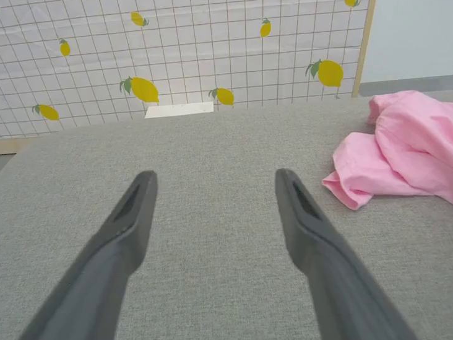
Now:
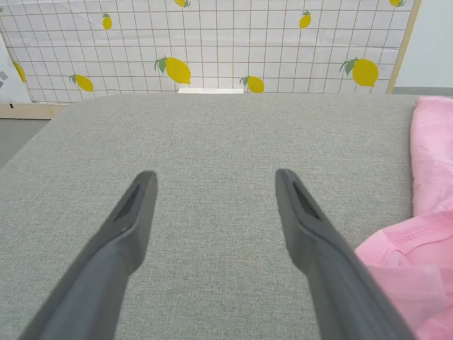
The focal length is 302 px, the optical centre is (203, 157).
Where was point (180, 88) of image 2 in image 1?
[149, 107]
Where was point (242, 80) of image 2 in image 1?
[210, 92]
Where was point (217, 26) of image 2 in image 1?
[179, 42]
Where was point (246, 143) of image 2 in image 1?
[216, 170]
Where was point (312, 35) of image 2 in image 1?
[274, 42]
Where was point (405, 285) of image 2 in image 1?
hidden
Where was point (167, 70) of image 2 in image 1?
[133, 91]
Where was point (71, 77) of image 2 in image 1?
[34, 108]
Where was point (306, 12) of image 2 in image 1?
[266, 20]
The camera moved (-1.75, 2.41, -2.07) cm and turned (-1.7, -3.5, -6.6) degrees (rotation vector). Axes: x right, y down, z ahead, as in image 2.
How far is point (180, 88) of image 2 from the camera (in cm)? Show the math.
Match in image 1: (149, 107)
Lens distortion: small
With the camera's turn undone = (149, 107) rotated by (1.7, 3.5, 6.6) degrees = (174, 93)
Disparity in x = 174 - 180 = -6 px, too small to triangulate
Estimated depth ~ 102.0 cm
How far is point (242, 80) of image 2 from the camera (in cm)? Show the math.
Match in image 1: (210, 92)
Lens distortion: small
With the camera's turn undone = (210, 92) rotated by (1.7, 3.5, 6.6) degrees = (237, 85)
Disparity in x = 237 - 242 = -5 px, too small to triangulate
Estimated depth ~ 98.2 cm
